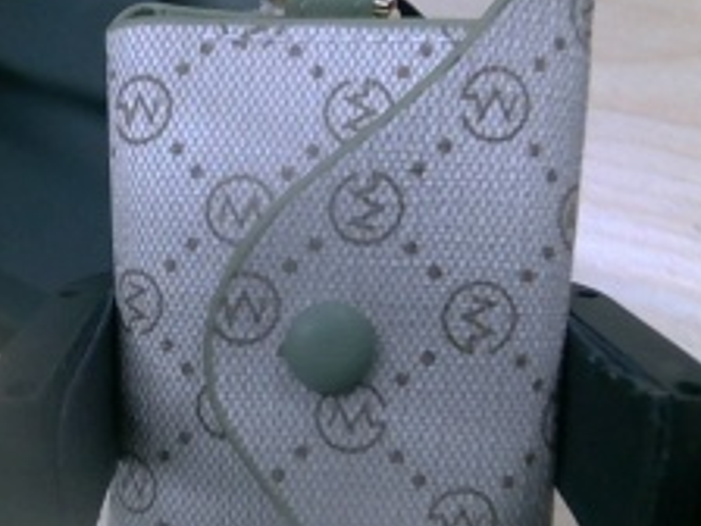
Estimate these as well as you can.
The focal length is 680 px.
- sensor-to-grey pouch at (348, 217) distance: 3.0 inches
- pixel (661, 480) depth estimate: 2.8 inches
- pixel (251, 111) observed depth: 3.0 inches
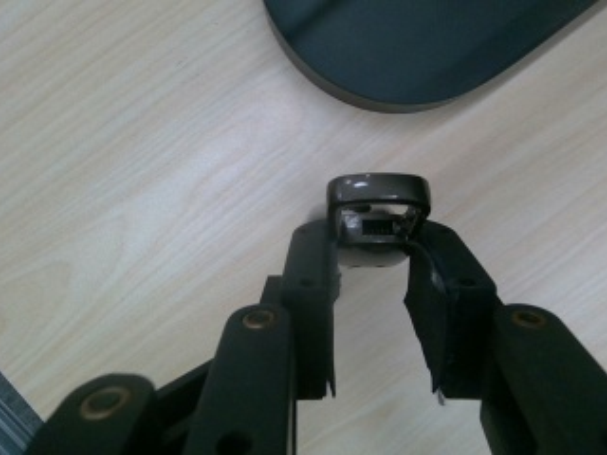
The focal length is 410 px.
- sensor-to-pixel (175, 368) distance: 9.5 inches
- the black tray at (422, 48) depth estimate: 8.7 inches
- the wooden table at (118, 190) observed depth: 9.2 inches
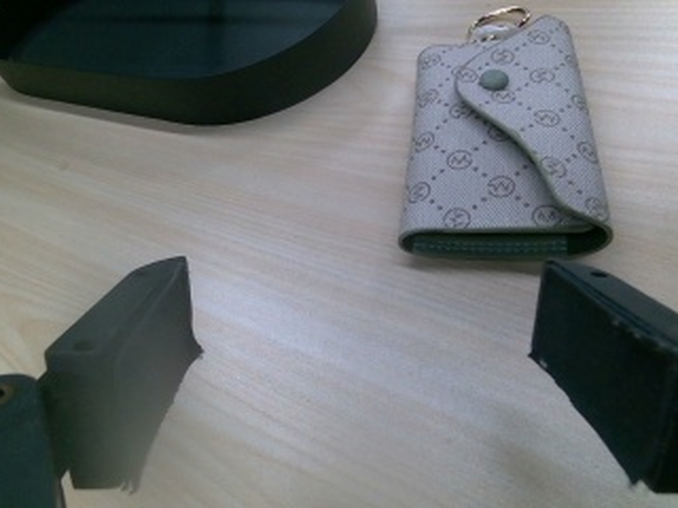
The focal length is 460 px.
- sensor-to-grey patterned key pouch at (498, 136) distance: 6.4 inches
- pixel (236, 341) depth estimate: 6.5 inches
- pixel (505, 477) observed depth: 5.0 inches
